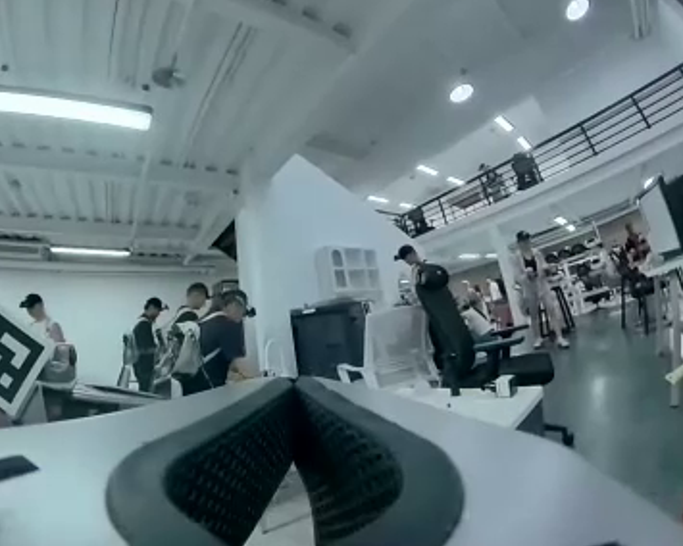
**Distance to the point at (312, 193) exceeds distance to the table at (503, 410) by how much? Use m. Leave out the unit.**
3.43

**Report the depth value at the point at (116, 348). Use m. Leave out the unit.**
3.66

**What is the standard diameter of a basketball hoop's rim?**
18 inches (about 45.7 cm)

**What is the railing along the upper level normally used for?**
Preventing people from falling

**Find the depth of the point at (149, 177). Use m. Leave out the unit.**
2.29

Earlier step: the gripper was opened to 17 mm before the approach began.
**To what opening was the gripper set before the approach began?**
17 mm

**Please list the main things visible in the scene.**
People, backpacks, tables, chairs, ceiling lights, a railing, a black-and-white marker, gripper fingers

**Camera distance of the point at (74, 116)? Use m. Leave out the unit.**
1.17

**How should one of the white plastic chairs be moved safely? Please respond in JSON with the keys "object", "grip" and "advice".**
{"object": "white plastic chair", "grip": "hold the backrest or armrests firmly", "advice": "lift it rather than dragging it, and keep clear of people nearby"}

